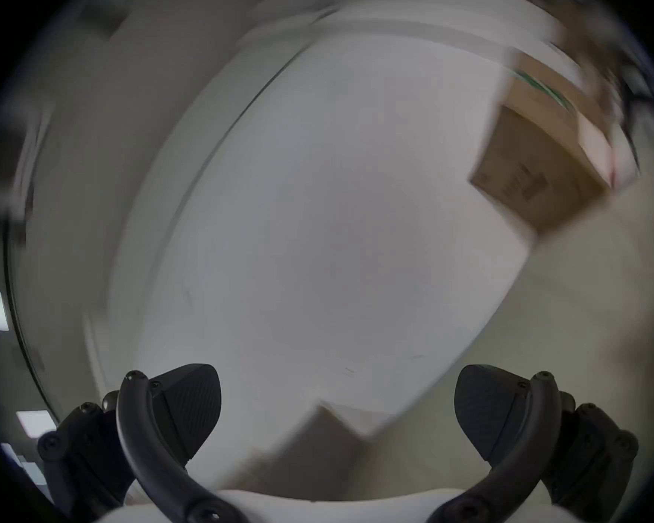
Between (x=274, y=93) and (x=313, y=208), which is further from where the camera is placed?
(x=274, y=93)

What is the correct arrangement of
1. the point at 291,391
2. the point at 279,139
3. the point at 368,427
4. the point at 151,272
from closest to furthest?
the point at 368,427, the point at 291,391, the point at 279,139, the point at 151,272

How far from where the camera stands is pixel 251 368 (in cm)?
137.1

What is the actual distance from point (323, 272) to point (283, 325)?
43.4cm

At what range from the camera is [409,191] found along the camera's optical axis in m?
1.086

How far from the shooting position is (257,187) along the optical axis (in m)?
1.532

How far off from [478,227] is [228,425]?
2.487m

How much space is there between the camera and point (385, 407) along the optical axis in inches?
39.09

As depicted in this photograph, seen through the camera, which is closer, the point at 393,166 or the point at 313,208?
the point at 393,166

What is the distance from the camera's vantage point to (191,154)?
76.90 inches

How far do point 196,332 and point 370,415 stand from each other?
162.1 centimetres

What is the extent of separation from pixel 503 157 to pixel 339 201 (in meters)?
0.911

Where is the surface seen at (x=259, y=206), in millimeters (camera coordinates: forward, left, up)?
(1493, 500, 406)

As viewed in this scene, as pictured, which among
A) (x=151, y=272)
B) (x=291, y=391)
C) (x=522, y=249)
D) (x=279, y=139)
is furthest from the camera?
(x=151, y=272)

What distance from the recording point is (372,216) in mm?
1156

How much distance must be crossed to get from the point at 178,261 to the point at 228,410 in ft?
5.108

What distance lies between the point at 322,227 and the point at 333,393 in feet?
3.336

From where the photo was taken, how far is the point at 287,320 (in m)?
1.294

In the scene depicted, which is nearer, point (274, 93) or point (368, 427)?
point (368, 427)

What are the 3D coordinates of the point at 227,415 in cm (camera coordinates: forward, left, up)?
(144.5, 92.1, -137.3)

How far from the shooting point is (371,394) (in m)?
1.038

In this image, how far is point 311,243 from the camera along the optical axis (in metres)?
1.286

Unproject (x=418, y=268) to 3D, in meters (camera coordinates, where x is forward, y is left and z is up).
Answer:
(1.029, -0.475, -0.036)
